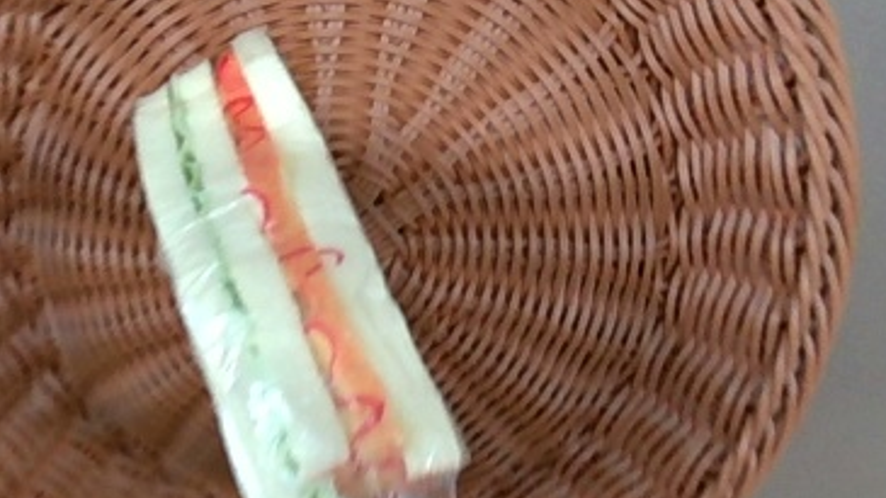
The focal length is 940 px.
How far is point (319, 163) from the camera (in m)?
0.250
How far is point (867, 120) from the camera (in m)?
0.301
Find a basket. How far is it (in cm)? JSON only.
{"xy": [608, 171], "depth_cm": 29.8}
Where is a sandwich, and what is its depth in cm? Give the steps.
Location: (294, 317)
Edges: (196, 353), (379, 269)
Apparent size = √((379 − 196)² + (353 − 269)²) = 201 px
True size ≈ 4.9 cm
Distance = focal length × true size / apparent size = 940 × 4.9 / 201 = 22.9 cm
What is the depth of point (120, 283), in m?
0.309
